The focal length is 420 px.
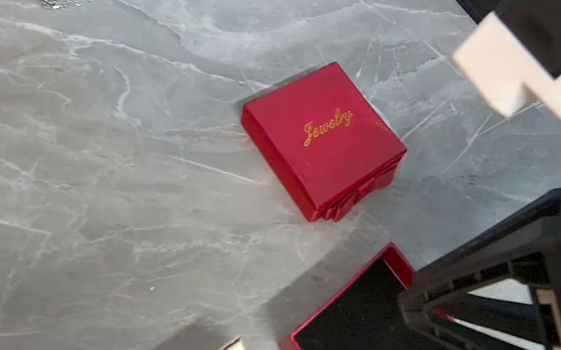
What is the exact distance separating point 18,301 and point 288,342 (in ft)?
0.47

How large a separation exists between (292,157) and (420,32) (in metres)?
0.20

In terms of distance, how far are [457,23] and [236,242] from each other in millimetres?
296

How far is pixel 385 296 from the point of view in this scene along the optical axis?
24.3cm

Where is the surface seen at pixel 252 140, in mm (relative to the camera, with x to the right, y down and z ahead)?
(-19, -23, 299)

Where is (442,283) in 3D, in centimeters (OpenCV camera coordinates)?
(7.0, 4.4, 17.7)

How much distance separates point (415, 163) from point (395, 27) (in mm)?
133

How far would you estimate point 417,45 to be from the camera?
370mm

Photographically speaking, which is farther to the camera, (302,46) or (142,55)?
(302,46)

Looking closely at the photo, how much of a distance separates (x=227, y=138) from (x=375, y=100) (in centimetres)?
12.6

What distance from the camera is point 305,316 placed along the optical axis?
0.831 feet

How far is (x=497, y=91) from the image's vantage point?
0.14 m

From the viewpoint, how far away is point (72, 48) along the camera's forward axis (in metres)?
0.30

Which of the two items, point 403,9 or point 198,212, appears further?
point 403,9

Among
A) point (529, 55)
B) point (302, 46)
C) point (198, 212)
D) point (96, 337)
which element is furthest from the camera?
point (302, 46)

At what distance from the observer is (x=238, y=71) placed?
0.32 meters

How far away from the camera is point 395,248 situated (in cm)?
24.4

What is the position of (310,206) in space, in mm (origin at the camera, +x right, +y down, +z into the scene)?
(20, 18, 268)

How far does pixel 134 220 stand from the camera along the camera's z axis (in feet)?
0.86

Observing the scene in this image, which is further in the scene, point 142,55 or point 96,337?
point 142,55

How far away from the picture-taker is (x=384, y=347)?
0.23 m

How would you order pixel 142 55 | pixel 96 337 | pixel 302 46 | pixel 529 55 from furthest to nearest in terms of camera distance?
1. pixel 302 46
2. pixel 142 55
3. pixel 96 337
4. pixel 529 55

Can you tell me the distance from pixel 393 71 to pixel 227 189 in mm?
175
